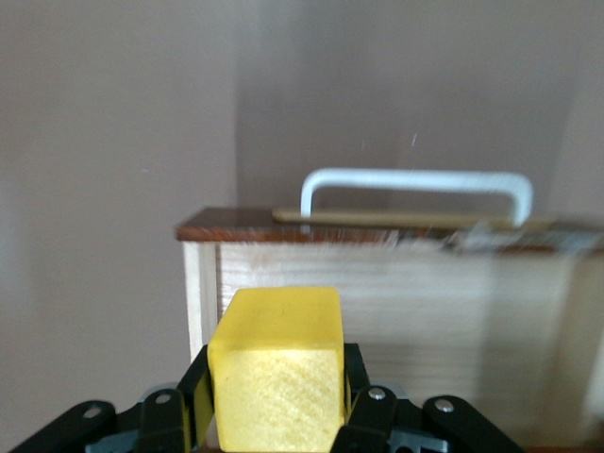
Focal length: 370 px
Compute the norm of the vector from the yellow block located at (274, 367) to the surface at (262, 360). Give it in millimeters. Looks like 5mm.
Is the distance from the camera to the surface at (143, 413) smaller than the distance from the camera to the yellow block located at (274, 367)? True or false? True.
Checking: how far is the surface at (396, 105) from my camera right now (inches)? The camera is 14.9in from the surface at (396, 105).
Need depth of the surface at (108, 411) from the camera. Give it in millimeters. 107mm from the camera.
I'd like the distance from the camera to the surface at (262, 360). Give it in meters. Looks like 0.132m.
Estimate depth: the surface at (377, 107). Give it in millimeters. 378mm from the camera.
